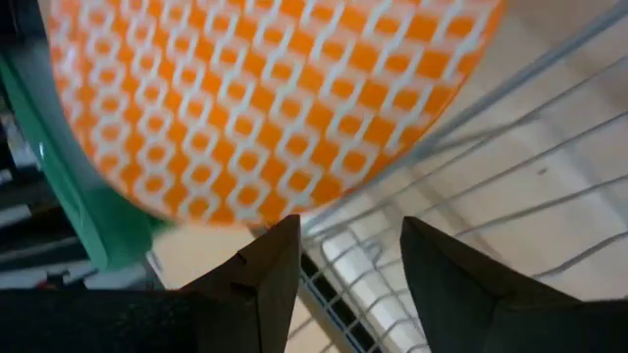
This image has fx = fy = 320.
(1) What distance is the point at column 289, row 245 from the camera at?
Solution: The point at column 289, row 245 sits about 3.4in away.
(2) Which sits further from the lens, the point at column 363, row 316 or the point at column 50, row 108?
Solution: I'd go with the point at column 363, row 316.
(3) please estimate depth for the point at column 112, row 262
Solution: About 8.5in from the camera.
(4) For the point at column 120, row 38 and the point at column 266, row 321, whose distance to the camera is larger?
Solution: The point at column 120, row 38 is the farther one.
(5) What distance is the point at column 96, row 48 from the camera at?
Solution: Approximately 5.9in.
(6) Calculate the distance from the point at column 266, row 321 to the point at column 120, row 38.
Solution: Straight line: 5.9in.
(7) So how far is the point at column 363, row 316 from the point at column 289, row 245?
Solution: Best guess: 11.3in.
